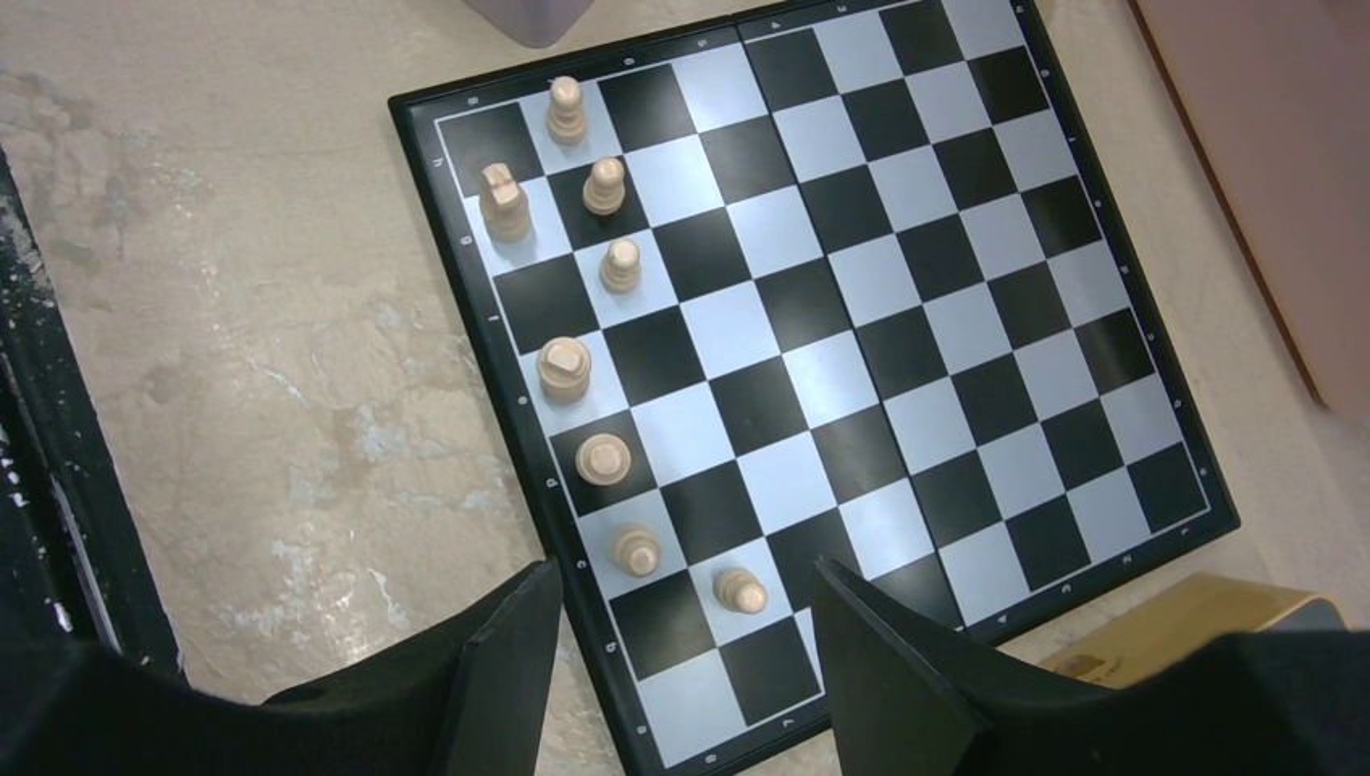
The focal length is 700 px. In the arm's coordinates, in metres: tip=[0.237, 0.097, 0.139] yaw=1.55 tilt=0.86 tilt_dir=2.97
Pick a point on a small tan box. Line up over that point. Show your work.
Small tan box: at (1215, 605)
Spot straight below the gripper: (642, 538)
Gap right in the picture ≈ 0.241 m
Gap up in the picture ≈ -0.034 m
Picture right, in the arm's axes = (cos(yaw), sin(yaw)) = (cos(1.55), sin(1.55)) = (0.021, 1.000)
Picture up, in the arm's axes = (-sin(yaw), cos(yaw)) = (-1.000, 0.021)
Move = gap right × picture right + gap up × picture up = 0.241 × (0.021, 1.000) + (-0.034) × (-1.000, 0.021) = (0.039, 0.240) m
New position = tip + move = (0.237, 0.097) + (0.039, 0.240) = (0.276, 0.337) m
Distance to move = √(0.039² + 0.240²) = 0.243 m
Lined up before moving (within 0.02 m)? 0.243 ≥ 0.02, so no
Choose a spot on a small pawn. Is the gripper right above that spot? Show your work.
Small pawn: at (606, 189)
Spot straight below the gripper: (642, 538)
Gap right in the picture ≈ -0.013 m
Gap up in the picture ≈ 0.123 m
Picture right, in the arm's axes = (cos(yaw), sin(yaw)) = (cos(1.55), sin(1.55)) = (0.021, 1.000)
Picture up, in the arm's axes = (-sin(yaw), cos(yaw)) = (-1.000, 0.021)
Move = gap right × picture right + gap up × picture up = -0.013 × (0.021, 1.000) + 0.123 × (-1.000, 0.021) = (-0.123, -0.010) m
New position = tip + move = (0.237, 0.097) + (-0.123, -0.010) = (0.114, 0.087) m
Distance to move = √((-0.123)² + (-0.010)²) = 0.123 m
Lined up (within 0.02 m)? 0.123 ≥ 0.02, so no
